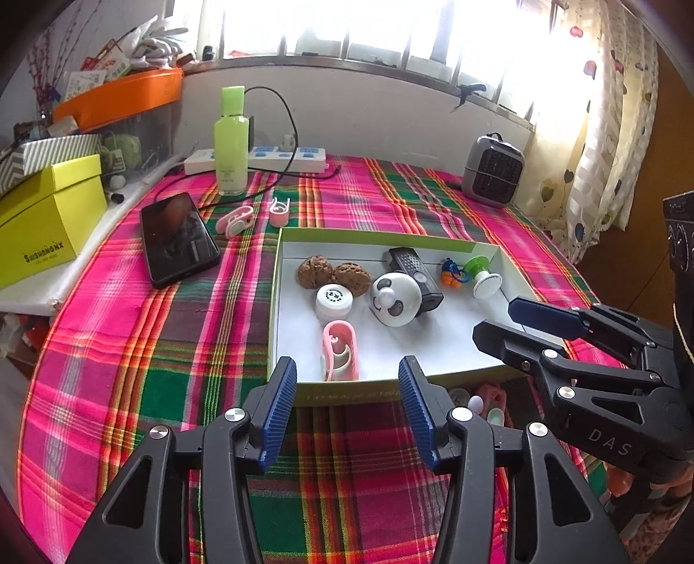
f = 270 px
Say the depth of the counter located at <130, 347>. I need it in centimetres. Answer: 15.6 centimetres.
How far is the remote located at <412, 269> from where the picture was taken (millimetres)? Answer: 227 millimetres.
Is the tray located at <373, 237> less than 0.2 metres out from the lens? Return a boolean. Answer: False
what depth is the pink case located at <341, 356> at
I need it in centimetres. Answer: 16.9 centimetres.
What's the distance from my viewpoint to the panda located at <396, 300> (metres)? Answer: 0.200 metres.
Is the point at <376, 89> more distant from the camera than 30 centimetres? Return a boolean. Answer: True
